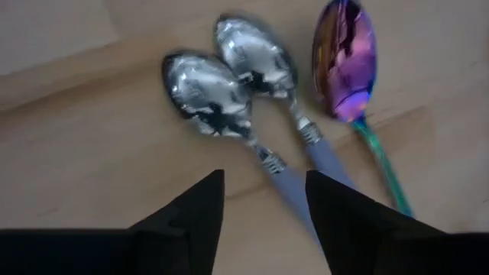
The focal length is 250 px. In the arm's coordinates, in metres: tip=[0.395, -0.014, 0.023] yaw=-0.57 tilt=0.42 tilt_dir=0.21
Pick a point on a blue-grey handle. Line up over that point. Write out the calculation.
Blue-grey handle: pixel (322, 153)
Spot straight below the gripper: (247, 170)
Offset right in the image ≈ 0.045 m
Offset up in the image ≈ 0.008 m
Image right, in the arm's axes = (cos(yaw), sin(yaw)) = (cos(-0.57), sin(-0.57)) = (0.842, -0.540)
Image up, in the arm's axes = (-sin(yaw), cos(yaw)) = (0.540, 0.842)
Move = offset right × image right + offset up × image up = 0.045 × (0.842, -0.540) + 0.008 × (0.540, 0.842) = (0.042, -0.018) m
Target = tip + move = (0.395, -0.014) + (0.042, -0.018) = (0.437, -0.032) m
Distance to move = √(0.042² + (-0.018)²) = 0.046 m
Lined up to begin with (within 0.02 m)? 0.046 ≥ 0.02, so no
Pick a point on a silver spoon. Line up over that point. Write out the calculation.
Silver spoon: pixel (252, 52)
Spot straight below the gripper: (247, 170)
Offset right in the image ≈ 0.000 m
Offset up in the image ≈ 0.063 m
Image right, in the arm's axes = (cos(yaw), sin(yaw)) = (cos(-0.57), sin(-0.57)) = (0.842, -0.540)
Image up, in the arm's axes = (-sin(yaw), cos(yaw)) = (0.540, 0.842)
Move = offset right × image right + offset up × image up = 0.000 × (0.842, -0.540) + 0.063 × (0.540, 0.842) = (0.034, 0.053) m
Target = tip + move = (0.395, -0.014) + (0.034, 0.053) = (0.429, 0.039) m
Distance to move = √(0.034² + 0.053²) = 0.063 m
Lined up to begin with (within 0.02 m)? 0.063 ≥ 0.02, so no
